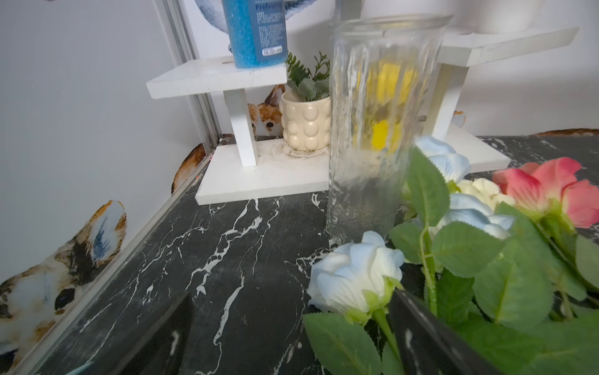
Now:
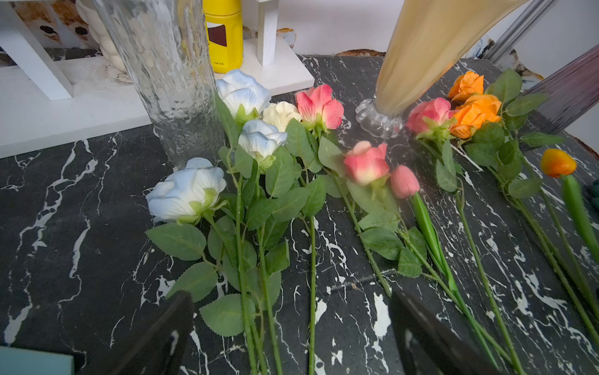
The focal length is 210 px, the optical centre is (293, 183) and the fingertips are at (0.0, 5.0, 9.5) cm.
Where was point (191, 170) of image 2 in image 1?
[368, 245]
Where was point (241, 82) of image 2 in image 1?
[431, 149]
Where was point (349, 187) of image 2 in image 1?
out of view
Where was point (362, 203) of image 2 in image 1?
out of view
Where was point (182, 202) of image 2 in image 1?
[353, 288]
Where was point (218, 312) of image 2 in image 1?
out of view
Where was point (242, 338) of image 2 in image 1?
out of view
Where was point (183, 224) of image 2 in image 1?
[353, 322]
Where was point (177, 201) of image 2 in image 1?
[348, 284]
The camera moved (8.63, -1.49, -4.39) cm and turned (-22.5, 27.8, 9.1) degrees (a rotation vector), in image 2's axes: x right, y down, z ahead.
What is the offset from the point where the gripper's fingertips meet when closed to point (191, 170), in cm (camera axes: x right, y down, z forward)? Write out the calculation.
In image 1: (368, 245)
Lens distortion: small
Without the rotation = (368, 245) rotated by (22.5, -27.8, -9.1) degrees = (263, 155)
Shift in x = 263 - 191 = 72 px
Pixels from centre = 263 - 293 = -30 px
Depth = (focal length × move right - pixels from centre × move ahead) / shift = (210 × 8.63 - (-30) × (-4.39)) / 72 = (1812.3 - 131.7) / 72 = 1680.6 / 72 = 23.3 cm
Right of the camera = (x - centre x) × depth / focal length = (191 - 293) × 23.3 / 210 = -11.3 cm
Down from the camera = (y - centre y) × depth / focal length = (170 - 183) × 23.3 / 210 = -1.4 cm
Offset = (right, down, depth) - fingertips = (-11.3, -1.4, 23.3) - (0.0, 5.0, 9.5) = (-11.3, -6.4, 13.8) cm
Between the fingers? no
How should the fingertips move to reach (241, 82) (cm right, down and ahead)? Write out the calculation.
In image 1: (431, 149)
Lens distortion: small
Without the rotation = (431, 149) rotated by (22.5, -27.8, -9.1) degrees = (310, 53)
Shift in x = 310 - 241 = 69 px
Pixels from centre = 310 - 293 = 17 px
Depth = (focal length × move right - pixels from centre × move ahead) / shift = (210 × 8.63 - 17 × (-4.39)) / 69 = (1812.3 - (-74.63)) / 69 = 1886.93 / 69 = 27.3 cm
Right of the camera ≈ -6.7 cm
Down from the camera ≈ -12.2 cm
Offset = (right, down, depth) - fingertips = (-6.7, -12.2, 27.3) - (0.0, 5.0, 9.5) = (-6.7, -17.2, 17.8) cm
Between the fingers? no
